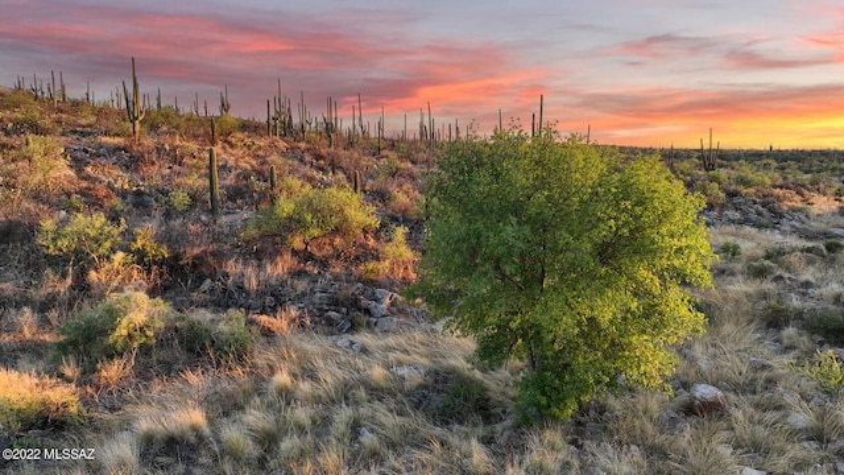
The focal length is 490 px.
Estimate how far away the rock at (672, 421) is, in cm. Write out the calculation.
Edge pixels: (659, 423), (689, 423)
Actual span ≈ 34.4 cm
Span in the image = 689 − 659 = 30 px
Distance from the camera = focal length × actual span ÷ span in the image = 490 × 34.4 ÷ 30 = 561.9 cm
